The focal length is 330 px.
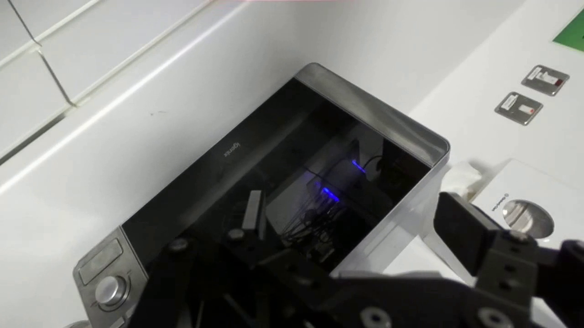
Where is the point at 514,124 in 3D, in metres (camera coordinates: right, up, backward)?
(0.538, 0.101, -0.817)

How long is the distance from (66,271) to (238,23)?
0.38 metres

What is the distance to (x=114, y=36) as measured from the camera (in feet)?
1.35

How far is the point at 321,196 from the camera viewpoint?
0.37 metres

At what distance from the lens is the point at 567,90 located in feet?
2.72

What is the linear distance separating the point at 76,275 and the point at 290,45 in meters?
0.39

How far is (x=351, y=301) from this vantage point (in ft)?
0.26

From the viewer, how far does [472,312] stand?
74 mm

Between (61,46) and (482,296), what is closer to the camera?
(482,296)

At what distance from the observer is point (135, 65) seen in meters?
0.36

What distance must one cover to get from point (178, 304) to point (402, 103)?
2.467 ft

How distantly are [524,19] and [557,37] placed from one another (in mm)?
102

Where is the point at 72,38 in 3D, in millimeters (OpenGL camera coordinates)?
(-296, 171, -447)

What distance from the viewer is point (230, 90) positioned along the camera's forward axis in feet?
1.37

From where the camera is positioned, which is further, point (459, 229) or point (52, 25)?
point (52, 25)

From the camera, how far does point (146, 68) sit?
0.35 m

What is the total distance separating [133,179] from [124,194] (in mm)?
23

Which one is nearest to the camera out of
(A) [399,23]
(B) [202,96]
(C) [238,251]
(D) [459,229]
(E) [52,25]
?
(C) [238,251]

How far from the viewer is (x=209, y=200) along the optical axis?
1.313ft

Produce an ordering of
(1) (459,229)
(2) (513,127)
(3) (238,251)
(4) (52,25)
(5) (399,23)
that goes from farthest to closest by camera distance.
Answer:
(2) (513,127)
(5) (399,23)
(4) (52,25)
(1) (459,229)
(3) (238,251)

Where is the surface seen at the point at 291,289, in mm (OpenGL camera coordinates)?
(-1, -32, -86)

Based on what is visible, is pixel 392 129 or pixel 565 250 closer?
pixel 565 250

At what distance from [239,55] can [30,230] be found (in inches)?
11.80
